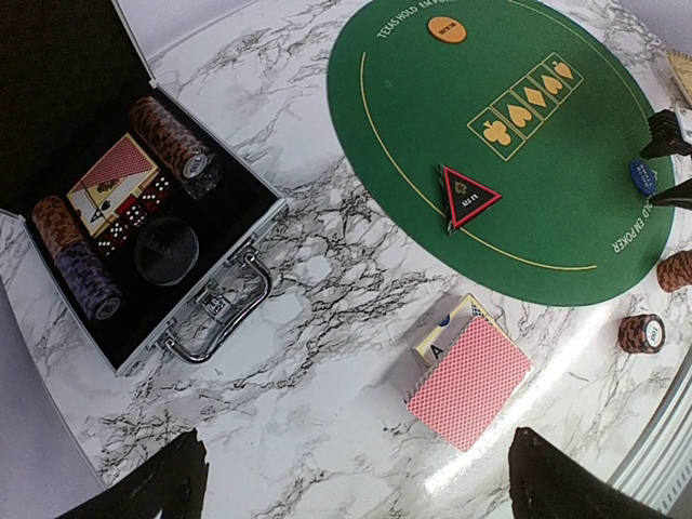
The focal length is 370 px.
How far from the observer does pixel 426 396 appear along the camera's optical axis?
0.25 m

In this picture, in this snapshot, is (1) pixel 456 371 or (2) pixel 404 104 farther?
(2) pixel 404 104

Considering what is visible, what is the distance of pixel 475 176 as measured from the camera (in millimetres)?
334

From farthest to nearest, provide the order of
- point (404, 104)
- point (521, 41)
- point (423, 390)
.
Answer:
point (521, 41)
point (404, 104)
point (423, 390)

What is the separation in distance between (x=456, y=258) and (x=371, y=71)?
22.2 cm

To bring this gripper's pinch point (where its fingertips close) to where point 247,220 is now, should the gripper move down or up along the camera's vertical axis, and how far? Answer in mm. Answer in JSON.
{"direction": "up", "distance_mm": 91}

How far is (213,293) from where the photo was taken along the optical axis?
0.28m

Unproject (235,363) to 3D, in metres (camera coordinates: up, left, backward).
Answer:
(-0.080, 0.097, -0.285)

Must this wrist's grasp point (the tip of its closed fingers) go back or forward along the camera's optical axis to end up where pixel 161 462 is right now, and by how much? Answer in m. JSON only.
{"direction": "back", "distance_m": 0.021}

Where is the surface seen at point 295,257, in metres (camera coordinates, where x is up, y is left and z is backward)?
(0.008, 0.048, -0.308)

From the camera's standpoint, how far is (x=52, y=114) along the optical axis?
0.23 meters

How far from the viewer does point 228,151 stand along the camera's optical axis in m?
0.29

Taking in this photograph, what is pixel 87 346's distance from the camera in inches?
10.94

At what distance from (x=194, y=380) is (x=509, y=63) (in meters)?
0.49

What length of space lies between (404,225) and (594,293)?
0.684 feet

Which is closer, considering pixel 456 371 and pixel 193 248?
pixel 456 371

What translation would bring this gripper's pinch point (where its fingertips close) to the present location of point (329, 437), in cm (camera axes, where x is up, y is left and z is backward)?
(-8.6, 2.0, -18.3)

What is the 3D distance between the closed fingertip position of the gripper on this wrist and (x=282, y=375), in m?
0.20

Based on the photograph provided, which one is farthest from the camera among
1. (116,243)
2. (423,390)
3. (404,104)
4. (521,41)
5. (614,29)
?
(614,29)

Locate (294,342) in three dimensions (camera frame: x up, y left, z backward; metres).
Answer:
(-0.062, 0.047, -0.292)

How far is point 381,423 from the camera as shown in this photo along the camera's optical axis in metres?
0.28

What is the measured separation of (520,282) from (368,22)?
1.149 ft

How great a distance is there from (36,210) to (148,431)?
23.9 cm

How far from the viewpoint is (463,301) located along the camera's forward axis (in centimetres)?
28.8

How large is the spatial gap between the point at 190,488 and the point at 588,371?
35.3cm

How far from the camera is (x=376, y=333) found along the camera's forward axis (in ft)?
0.98

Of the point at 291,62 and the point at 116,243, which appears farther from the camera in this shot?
the point at 291,62
